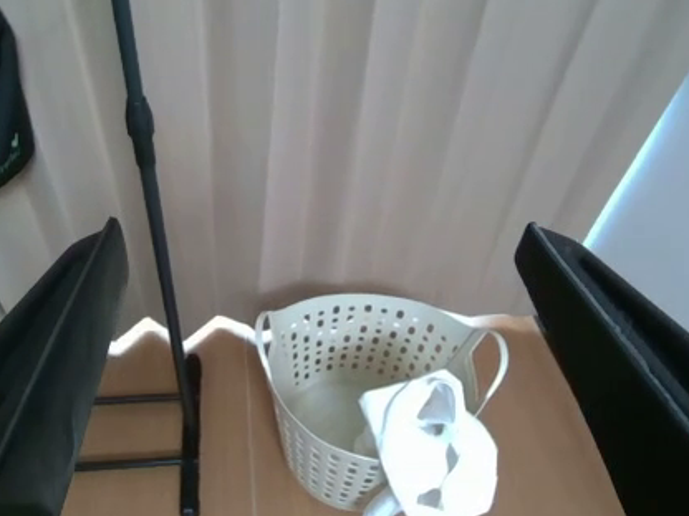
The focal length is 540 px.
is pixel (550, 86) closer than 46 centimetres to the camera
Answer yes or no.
no
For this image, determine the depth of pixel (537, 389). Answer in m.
The camera is 1.516 metres from pixel (537, 389).
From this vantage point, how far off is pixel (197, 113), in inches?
I'd say 40.5 inches.
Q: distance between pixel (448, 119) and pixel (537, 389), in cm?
Close to 82.9 centimetres.
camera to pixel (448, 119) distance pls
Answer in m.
I'd estimate 1.102 metres.
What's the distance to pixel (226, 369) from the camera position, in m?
Roughly 1.400 metres from the viewpoint.
